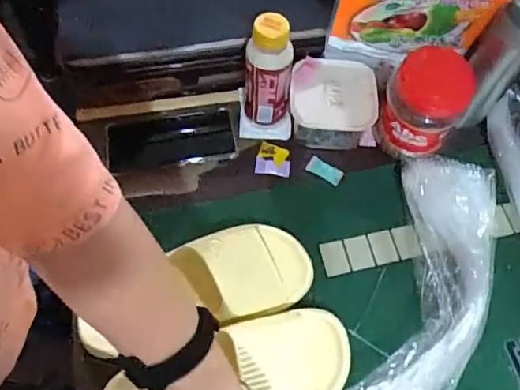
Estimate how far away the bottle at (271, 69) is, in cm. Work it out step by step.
Edge pixels: (271, 11), (266, 126)
Real size: about 14.2 cm
Apparent size = sqrt((271 - 266)^2 + (126 - 11)^2) = 115 px
Focal length: about 500 px
Distance = focal length * real size / apparent size = 500 * 14.2 / 115 = 61.7 cm
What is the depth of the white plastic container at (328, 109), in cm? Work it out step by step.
Edge pixels: (334, 59), (334, 150)
Real size: about 12.0 cm
Apparent size = 150 - 59 = 91 px
Distance = focal length * real size / apparent size = 500 * 12.0 / 91 = 65.9 cm
